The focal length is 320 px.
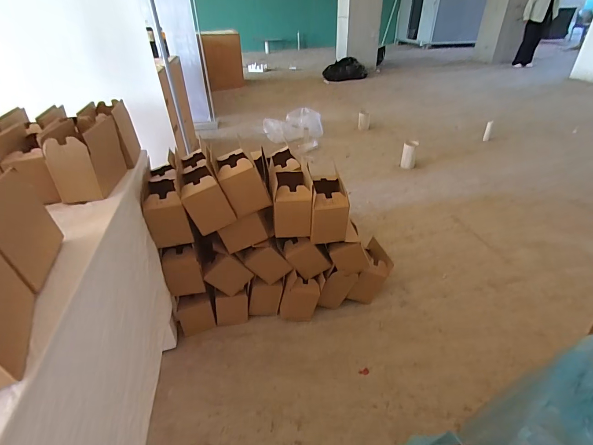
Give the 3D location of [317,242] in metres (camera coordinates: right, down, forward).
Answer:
(0.084, 0.080, 1.272)

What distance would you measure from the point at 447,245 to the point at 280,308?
106.8 centimetres

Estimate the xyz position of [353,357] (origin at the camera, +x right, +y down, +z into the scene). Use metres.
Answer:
(0.222, 0.530, 1.277)

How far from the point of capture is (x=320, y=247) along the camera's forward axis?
128.9cm

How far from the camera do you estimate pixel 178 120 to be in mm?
1478

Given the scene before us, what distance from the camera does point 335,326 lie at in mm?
1400

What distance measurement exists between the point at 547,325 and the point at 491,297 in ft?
0.744

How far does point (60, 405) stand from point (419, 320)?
1.304 meters

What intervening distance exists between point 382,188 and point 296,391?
1748mm

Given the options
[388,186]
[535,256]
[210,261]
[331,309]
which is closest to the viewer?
[210,261]

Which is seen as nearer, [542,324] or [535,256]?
[542,324]

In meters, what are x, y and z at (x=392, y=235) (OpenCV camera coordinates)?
(0.570, 0.074, 1.927)

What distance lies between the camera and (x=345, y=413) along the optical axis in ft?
3.606

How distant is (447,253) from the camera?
1.815 meters

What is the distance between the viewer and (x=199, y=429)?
3.568 ft

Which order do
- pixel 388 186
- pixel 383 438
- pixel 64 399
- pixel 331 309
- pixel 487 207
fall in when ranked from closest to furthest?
pixel 64 399 < pixel 383 438 < pixel 331 309 < pixel 487 207 < pixel 388 186

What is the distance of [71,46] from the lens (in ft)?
3.960

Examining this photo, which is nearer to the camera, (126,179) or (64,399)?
(64,399)

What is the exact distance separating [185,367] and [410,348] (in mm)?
897

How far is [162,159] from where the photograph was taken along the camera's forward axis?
1517 millimetres

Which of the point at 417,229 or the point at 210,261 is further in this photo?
the point at 417,229

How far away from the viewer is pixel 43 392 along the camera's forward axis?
489 mm

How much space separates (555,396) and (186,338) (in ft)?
4.040
